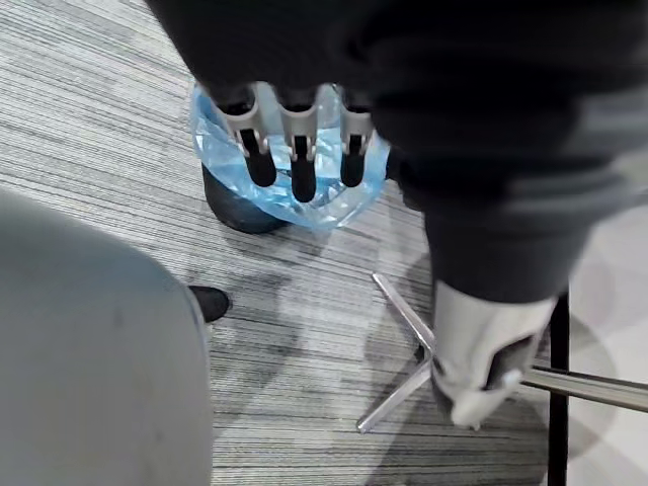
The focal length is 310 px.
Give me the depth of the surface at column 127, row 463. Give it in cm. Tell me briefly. Along the camera's viewing axis, the surface at column 127, row 463 is 11.5 centimeters out.
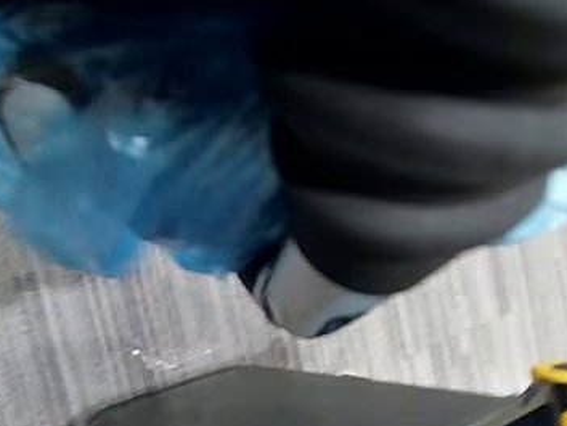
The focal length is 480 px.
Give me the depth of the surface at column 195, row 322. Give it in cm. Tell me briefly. Along the camera's viewing axis, the surface at column 195, row 322 is 60.8 centimeters out.
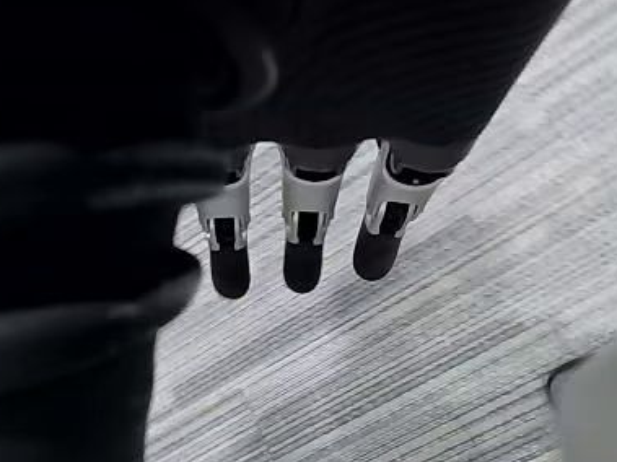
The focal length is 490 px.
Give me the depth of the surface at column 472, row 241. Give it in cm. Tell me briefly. Along the camera's viewing axis, the surface at column 472, row 241 is 53.5 centimeters out.
